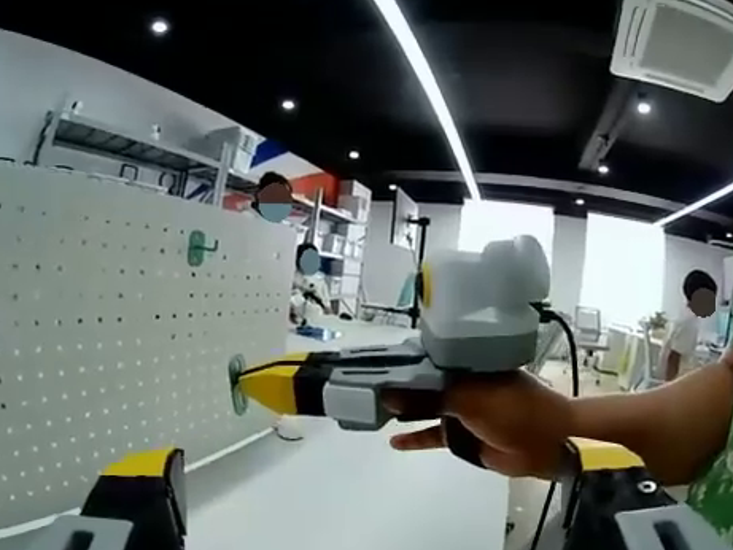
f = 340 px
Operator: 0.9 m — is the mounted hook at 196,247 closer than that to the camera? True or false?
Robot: True
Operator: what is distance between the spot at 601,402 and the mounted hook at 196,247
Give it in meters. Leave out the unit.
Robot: 0.44
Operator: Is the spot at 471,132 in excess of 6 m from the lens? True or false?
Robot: False
